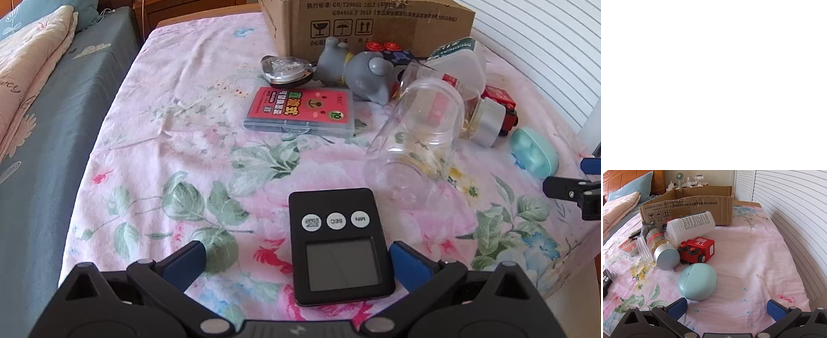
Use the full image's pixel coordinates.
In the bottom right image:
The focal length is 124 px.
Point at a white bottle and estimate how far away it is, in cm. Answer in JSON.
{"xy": [691, 224], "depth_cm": 19.5}
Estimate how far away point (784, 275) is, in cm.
18.6
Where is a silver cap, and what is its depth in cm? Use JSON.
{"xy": [663, 250], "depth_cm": 16.0}
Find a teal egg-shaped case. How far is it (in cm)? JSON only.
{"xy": [697, 281], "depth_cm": 14.4}
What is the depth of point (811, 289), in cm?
34.1
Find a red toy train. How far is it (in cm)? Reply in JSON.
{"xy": [697, 248], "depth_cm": 18.4}
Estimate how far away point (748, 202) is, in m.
0.472
